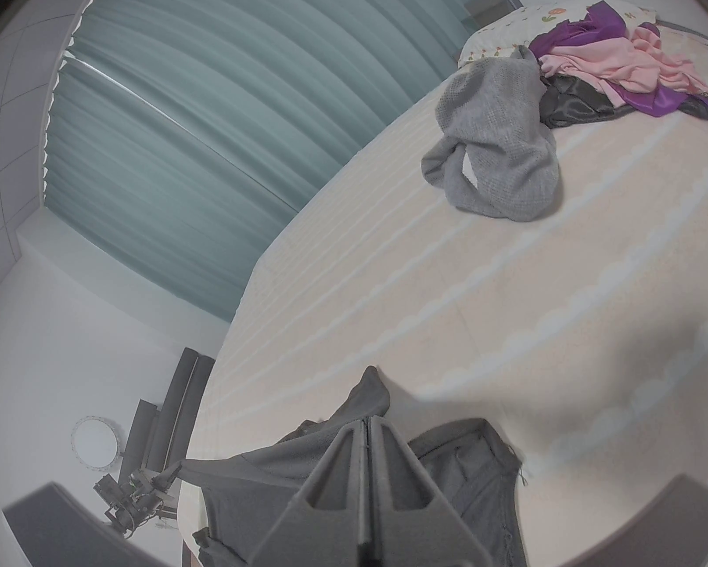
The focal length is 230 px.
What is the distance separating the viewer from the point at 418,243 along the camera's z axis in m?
0.285

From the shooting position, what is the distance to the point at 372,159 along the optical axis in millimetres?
726

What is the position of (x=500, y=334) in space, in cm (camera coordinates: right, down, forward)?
(11.2, 3.7, 15.1)

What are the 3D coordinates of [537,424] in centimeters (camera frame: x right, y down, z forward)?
(11.4, 8.5, 9.9)

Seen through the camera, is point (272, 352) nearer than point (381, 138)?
Yes

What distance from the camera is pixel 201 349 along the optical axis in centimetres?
201.5

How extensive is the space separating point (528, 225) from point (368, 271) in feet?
0.716

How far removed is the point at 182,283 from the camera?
6.413ft

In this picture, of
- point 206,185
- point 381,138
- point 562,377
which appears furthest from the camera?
point 206,185

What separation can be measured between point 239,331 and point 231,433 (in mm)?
453

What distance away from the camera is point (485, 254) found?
201mm

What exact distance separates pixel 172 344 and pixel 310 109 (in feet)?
7.536

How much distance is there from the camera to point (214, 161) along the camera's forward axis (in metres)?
1.266

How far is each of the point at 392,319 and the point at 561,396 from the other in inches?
6.89

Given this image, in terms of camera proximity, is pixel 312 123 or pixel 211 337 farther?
pixel 211 337

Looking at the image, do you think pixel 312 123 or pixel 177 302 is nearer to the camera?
pixel 312 123

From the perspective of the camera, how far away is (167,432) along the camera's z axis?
4.439 ft

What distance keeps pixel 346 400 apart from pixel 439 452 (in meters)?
0.116

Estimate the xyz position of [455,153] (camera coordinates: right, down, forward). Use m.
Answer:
(0.135, -0.178, 0.270)

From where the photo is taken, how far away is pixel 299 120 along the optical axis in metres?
1.142

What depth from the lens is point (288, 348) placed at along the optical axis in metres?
0.402

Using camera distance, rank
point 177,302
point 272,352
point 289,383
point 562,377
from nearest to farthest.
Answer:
point 562,377
point 289,383
point 272,352
point 177,302

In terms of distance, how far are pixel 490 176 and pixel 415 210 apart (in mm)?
159
